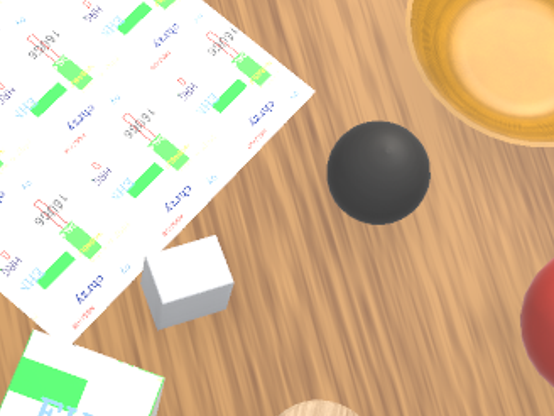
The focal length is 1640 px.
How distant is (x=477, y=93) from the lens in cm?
95.1

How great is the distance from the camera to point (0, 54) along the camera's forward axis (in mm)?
924

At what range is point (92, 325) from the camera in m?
0.868

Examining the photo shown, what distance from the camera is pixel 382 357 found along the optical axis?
0.883m

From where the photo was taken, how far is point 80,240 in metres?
0.886

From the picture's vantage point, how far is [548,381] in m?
0.862

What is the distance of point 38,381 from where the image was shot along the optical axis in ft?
2.522

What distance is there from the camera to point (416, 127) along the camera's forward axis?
0.941 m
